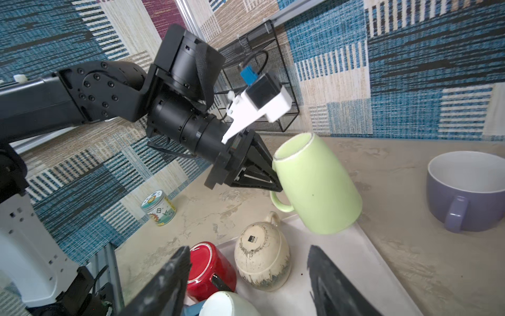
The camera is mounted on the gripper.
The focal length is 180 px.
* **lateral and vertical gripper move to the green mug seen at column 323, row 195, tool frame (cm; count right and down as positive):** [+9, +4]
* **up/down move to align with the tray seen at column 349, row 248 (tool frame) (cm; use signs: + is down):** +20
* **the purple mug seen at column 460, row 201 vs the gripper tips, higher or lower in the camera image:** higher
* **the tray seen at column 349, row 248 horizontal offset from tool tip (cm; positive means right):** +18
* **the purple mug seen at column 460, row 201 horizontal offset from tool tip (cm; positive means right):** +29
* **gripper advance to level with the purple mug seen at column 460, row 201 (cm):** 13
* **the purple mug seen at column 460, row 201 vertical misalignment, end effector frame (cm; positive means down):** +7
